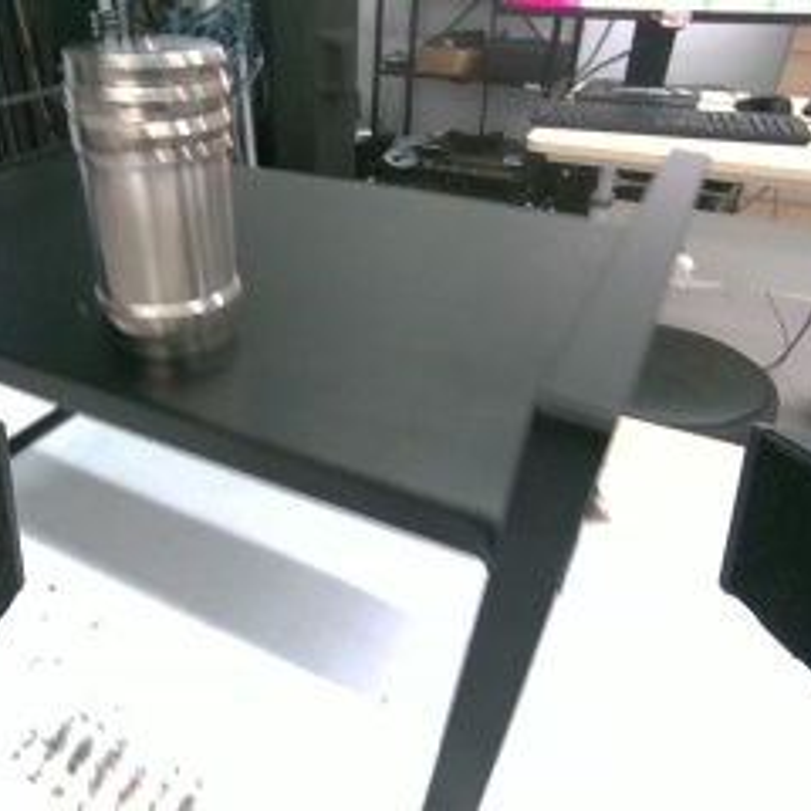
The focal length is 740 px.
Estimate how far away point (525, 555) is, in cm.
14.3
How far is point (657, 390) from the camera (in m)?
0.942
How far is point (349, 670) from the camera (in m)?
0.294
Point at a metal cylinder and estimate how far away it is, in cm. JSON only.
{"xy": [150, 89], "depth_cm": 17.0}
